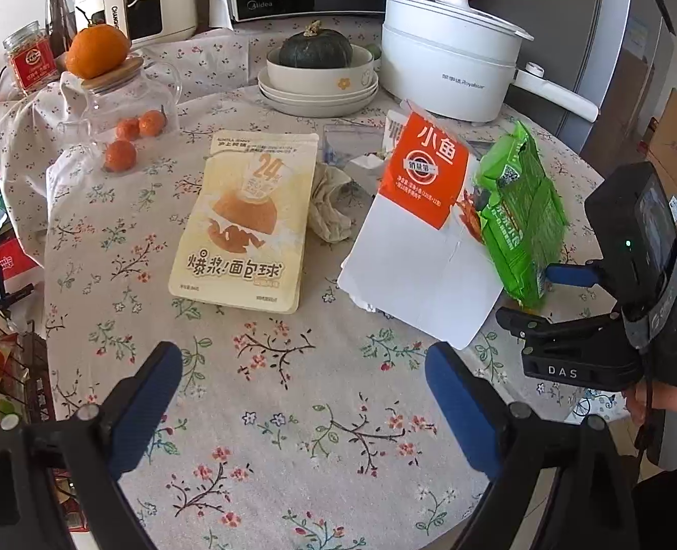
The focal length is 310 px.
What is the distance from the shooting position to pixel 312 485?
159 millimetres

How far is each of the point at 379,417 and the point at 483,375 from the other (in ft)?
0.28

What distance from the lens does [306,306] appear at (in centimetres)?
23.1

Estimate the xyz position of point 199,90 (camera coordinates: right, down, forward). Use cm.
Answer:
(-23.3, -32.0, 43.5)

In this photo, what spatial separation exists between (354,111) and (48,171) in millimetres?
505

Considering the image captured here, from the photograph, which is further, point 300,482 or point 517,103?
point 517,103

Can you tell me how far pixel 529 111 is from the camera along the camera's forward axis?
1.887 feet

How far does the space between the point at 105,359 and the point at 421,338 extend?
24.0 centimetres

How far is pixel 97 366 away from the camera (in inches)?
7.06

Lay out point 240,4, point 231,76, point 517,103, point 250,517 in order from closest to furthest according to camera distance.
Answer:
1. point 250,517
2. point 240,4
3. point 231,76
4. point 517,103

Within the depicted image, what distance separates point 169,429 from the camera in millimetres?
166

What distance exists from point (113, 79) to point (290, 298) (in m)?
0.31

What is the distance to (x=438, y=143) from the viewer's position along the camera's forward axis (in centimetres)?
20.2

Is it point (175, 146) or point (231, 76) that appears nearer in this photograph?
point (175, 146)

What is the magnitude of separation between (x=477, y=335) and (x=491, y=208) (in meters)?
0.10

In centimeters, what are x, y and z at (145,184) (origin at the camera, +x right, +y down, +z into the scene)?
(-21.6, -10.1, 29.4)

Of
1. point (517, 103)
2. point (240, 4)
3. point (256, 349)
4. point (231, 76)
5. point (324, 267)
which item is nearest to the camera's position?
point (256, 349)

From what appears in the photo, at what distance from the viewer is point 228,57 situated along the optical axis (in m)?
0.41

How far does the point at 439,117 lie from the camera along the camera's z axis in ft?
1.36

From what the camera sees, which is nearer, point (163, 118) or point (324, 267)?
point (324, 267)

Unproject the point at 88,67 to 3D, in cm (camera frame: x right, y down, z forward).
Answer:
(-26.9, -23.0, 20.3)

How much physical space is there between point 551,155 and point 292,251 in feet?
1.56

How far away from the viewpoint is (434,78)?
0.36 metres
